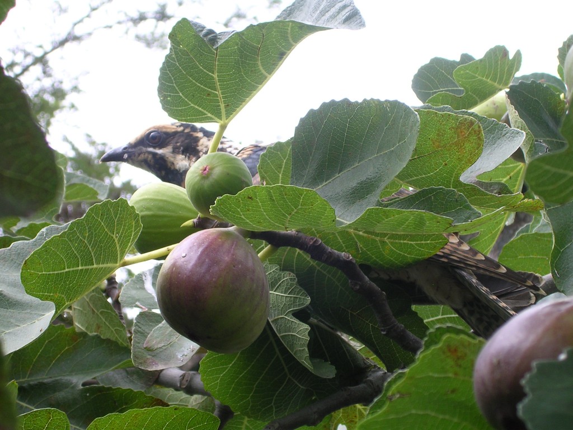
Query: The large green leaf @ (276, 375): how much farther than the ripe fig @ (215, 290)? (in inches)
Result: 3.4 inches
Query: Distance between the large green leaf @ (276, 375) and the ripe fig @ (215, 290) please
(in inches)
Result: 4.1 inches
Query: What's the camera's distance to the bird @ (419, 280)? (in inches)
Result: 18.8 inches
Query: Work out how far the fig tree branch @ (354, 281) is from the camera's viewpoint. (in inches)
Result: 16.0 inches
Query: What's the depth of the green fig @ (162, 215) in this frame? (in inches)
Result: 16.4 inches
